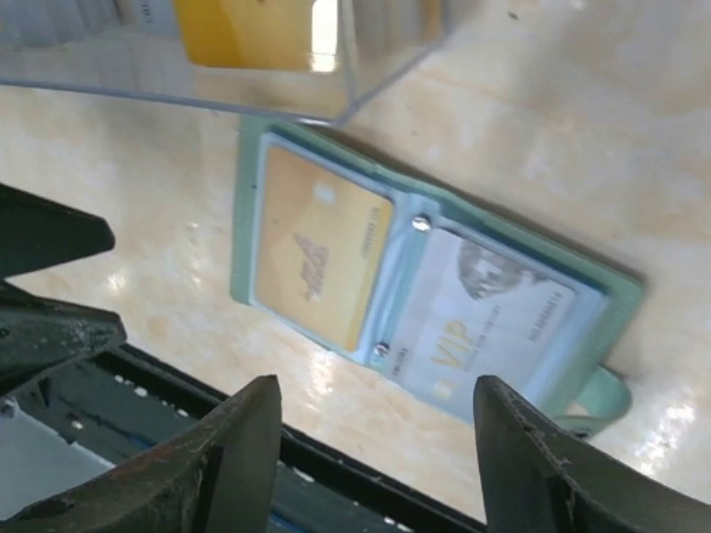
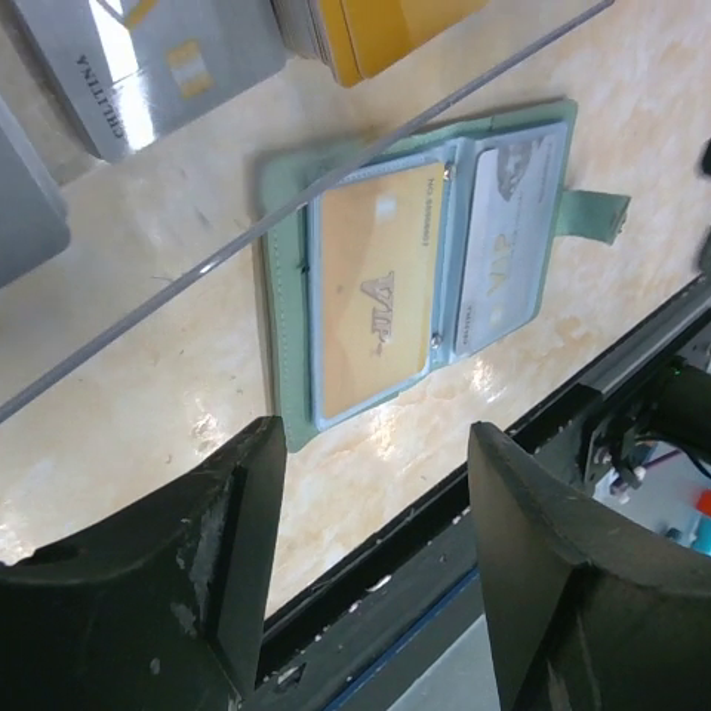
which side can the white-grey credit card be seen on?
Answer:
Right
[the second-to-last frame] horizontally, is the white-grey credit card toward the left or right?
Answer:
Right
